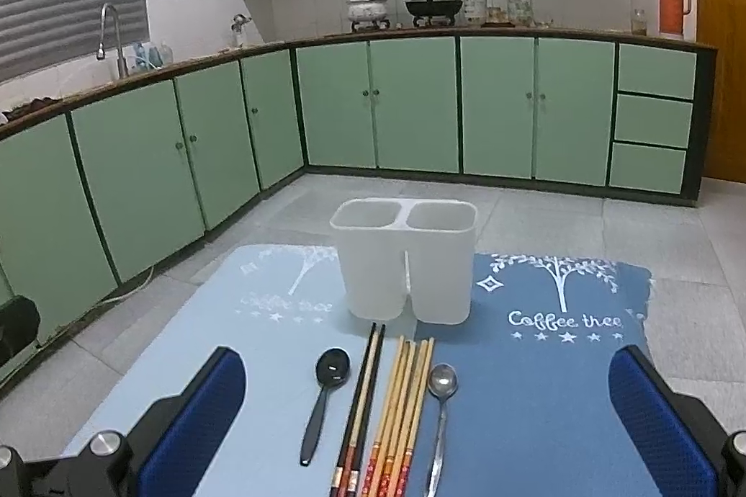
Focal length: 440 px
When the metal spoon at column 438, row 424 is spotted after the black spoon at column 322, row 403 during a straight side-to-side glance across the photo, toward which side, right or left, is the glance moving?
Right.
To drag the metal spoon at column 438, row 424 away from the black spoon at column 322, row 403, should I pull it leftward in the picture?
No.
